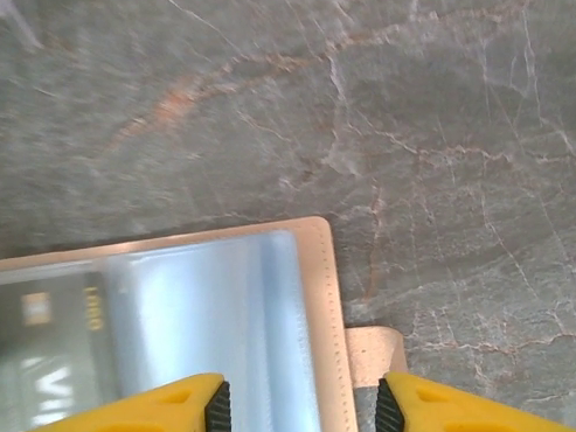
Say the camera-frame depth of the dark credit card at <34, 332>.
approximately 16.8 cm

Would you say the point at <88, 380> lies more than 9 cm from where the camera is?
yes

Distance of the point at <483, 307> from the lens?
approximately 16.0 cm

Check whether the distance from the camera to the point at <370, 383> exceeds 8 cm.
yes

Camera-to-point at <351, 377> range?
approximately 16.2 cm

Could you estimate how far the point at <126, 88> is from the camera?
approximately 17.5 cm

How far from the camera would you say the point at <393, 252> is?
approximately 16.4 cm

